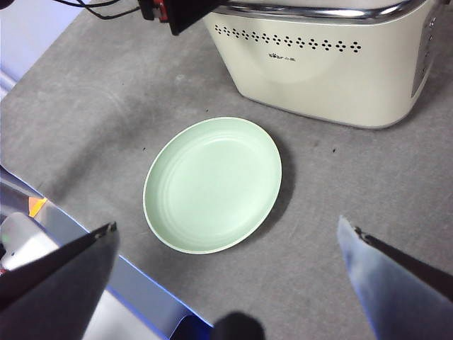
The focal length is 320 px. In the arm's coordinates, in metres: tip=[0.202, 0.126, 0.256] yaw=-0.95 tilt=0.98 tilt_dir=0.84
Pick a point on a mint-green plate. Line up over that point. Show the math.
Mint-green plate: at (213, 184)
Where the gripper would land: (301, 317)
Error right in the picture ≈ -0.101 m
Error up in the picture ≈ 0.170 m
Picture right, in the arm's axes = (cos(yaw), sin(yaw)) = (cos(-0.95), sin(-0.95)) = (0.582, -0.813)
Picture up, in the arm's axes = (-sin(yaw), cos(yaw)) = (0.813, 0.582)
Move = error right · picture right + error up · picture up = -0.101 · (0.582, -0.813) + 0.170 · (0.813, 0.582) = (0.079, 0.181) m
New position = tip + move = (0.202, 0.126) + (0.079, 0.181) = (0.281, 0.307) m
Length of the move = √(0.079² + 0.181²) = 0.197 m
Lined up already (within 0.02 m)? 0.197 ≥ 0.02, so no
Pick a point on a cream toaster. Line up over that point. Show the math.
Cream toaster: at (325, 71)
Where the gripper would land: (301, 317)
Error right in the picture ≈ 0.063 m
Error up in the picture ≈ 0.215 m
Picture right, in the arm's axes = (cos(yaw), sin(yaw)) = (cos(-0.95), sin(-0.95)) = (0.582, -0.813)
Picture up, in the arm's axes = (-sin(yaw), cos(yaw)) = (0.813, 0.582)
Move = error right · picture right + error up · picture up = 0.063 · (0.582, -0.813) + 0.215 · (0.813, 0.582) = (0.211, 0.074) m
New position = tip + move = (0.202, 0.126) + (0.211, 0.074) = (0.413, 0.200) m
Length of the move = √(0.211² + 0.074²) = 0.224 m
Lined up already (within 0.02 m)? 0.224 ≥ 0.02, so no
